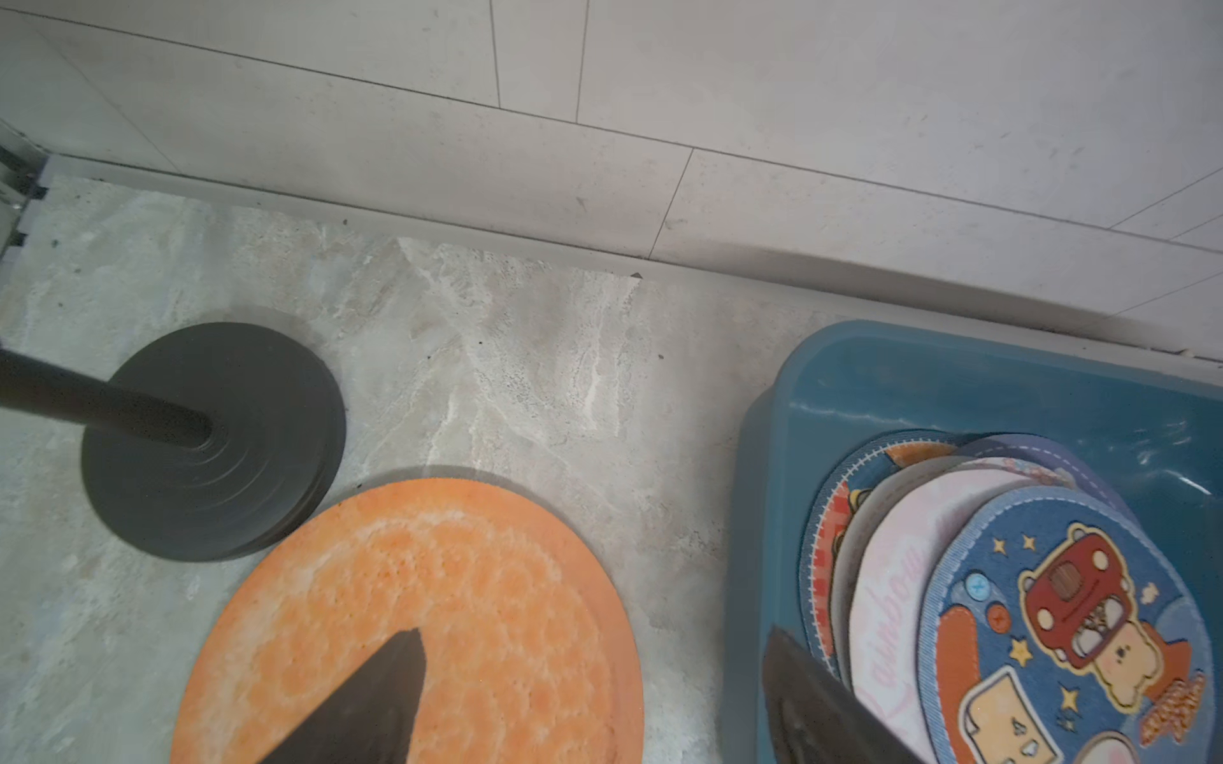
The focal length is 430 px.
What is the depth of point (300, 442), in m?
0.210
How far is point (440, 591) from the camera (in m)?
0.206
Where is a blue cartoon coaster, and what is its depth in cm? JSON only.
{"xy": [1067, 670], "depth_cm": 21.9}
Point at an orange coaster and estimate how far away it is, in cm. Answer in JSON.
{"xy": [448, 558], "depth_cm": 20.9}
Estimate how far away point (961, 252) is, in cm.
26.2
